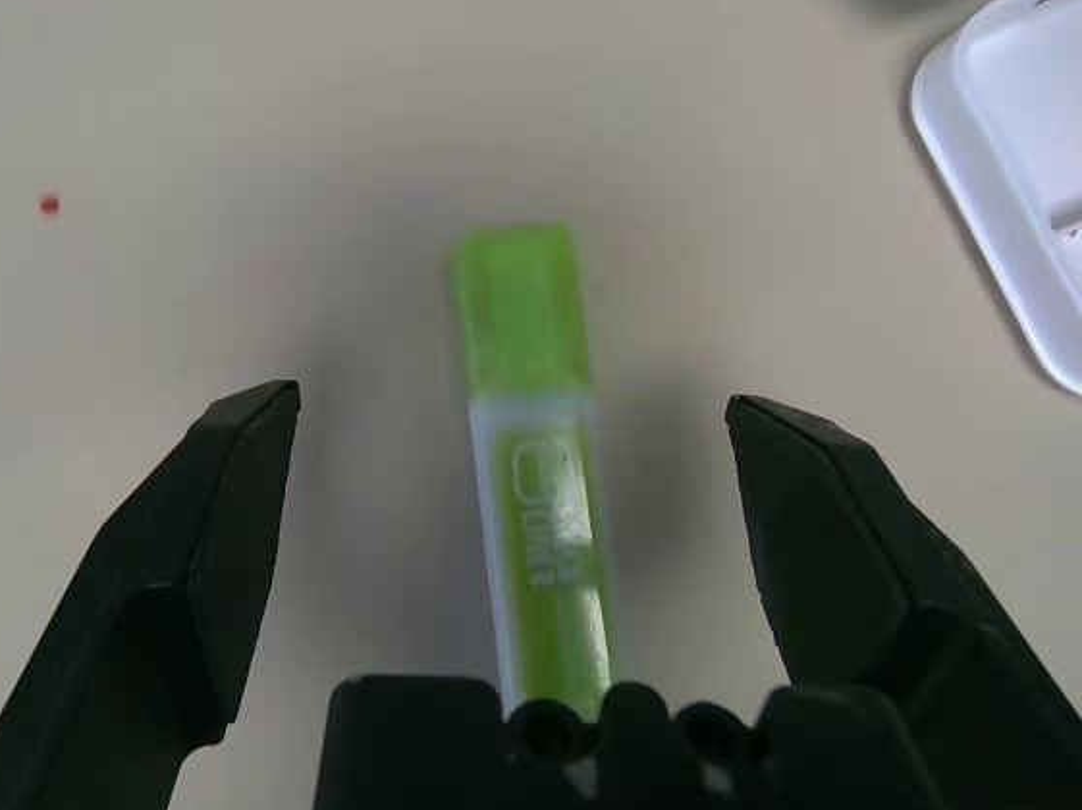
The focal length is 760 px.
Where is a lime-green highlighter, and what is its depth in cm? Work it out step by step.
Pixel: (513, 276)
Opposite edges: (478, 482), (599, 467)
Span in the image = √((599 − 478)² + (482 − 467)²) = 122 px
True span ≈ 2.4 cm
Depth = focal length × true span / span in the image = 760 × 2.4 / 122 = 15.0 cm
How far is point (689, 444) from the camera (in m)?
0.153
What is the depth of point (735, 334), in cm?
15.5
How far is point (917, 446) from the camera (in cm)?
15.2
